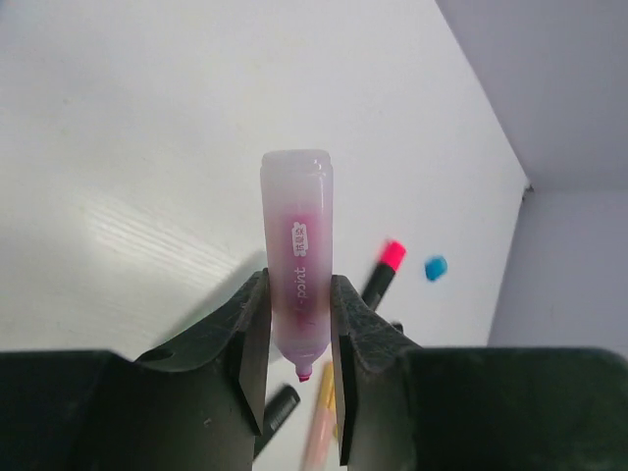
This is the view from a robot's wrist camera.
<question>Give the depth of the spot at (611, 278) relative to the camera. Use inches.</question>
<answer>26.2 in</answer>
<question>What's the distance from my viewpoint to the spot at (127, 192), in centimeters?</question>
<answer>25.1 cm</answer>
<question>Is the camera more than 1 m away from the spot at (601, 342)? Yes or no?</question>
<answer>no</answer>
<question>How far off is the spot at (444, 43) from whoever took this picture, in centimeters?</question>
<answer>51.3 cm</answer>
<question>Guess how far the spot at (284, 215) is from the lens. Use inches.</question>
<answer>4.8 in</answer>
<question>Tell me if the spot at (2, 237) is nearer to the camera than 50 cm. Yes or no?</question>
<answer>yes</answer>
